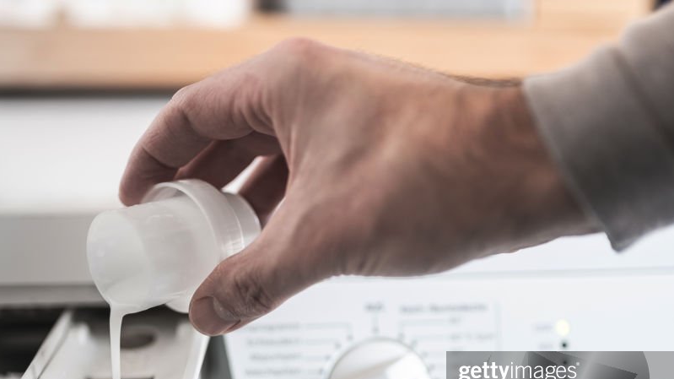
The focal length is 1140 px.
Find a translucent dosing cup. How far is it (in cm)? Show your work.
Position in the image: (166, 244)
Edge pixels: (94, 278), (249, 206)
Size in pixels = √((249 − 94)² + (278 − 206)²) = 171 px
Actual size ≈ 6.5 cm
Distance = focal length × actual size / size in pixels = 1140 × 6.5 / 171 = 43.3 cm
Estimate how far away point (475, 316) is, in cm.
49.6
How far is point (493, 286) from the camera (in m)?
0.495
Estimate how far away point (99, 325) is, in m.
0.516
